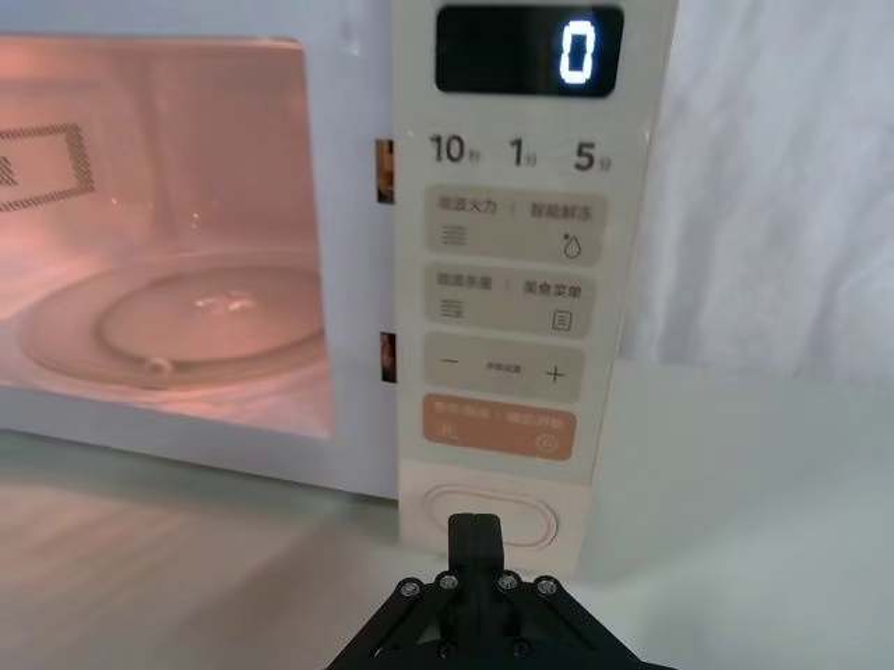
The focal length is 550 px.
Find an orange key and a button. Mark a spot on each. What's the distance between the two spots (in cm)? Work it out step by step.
Orange key: at (495, 427), depth ≈ 21.2 cm
Button: at (527, 522), depth ≈ 23.0 cm
Offset in the image plane ≈ 4.5 cm
Depth offset = 23.0 - 21.2 = 1.8 cm
Distance = √(offset in the image plane² + depth offset²) = √(4.5² + 1.8²) = 4.8 cm
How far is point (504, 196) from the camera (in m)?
0.174
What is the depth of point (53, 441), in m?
0.332
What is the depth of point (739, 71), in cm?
41.8
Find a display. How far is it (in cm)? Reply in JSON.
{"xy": [528, 49], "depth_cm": 15.5}
